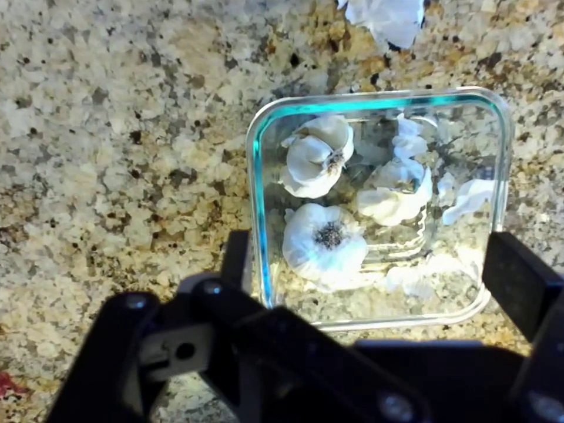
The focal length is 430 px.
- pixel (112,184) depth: 33 cm
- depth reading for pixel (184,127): 32 cm
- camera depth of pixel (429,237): 35 cm
